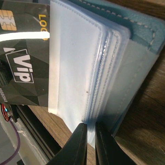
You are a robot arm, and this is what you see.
Roughly how much farther back than the spot at <107, 148> is the card seen at <21, 72>? (Unit: cm) Tell me briefly.
About 4.4 centimetres.
depth of the spot at <7, 107>
(Unit: cm) Answer in a sentence.
The camera is 34.5 centimetres from the spot at <7, 107>.
At what distance from the camera does the spot at <41, 101> appear? (Unit: cm) Answer in a sentence.
I'd estimate 12.3 centimetres.
How far do you reckon the spot at <156, 107> is from the card seen at <21, 72>? (Unit: cm) Answer in a sentence.
My estimate is 9.3 centimetres.
Estimate depth: the spot at <116, 66>. (Unit: cm) Answer in a sentence.
Its depth is about 6.1 centimetres.
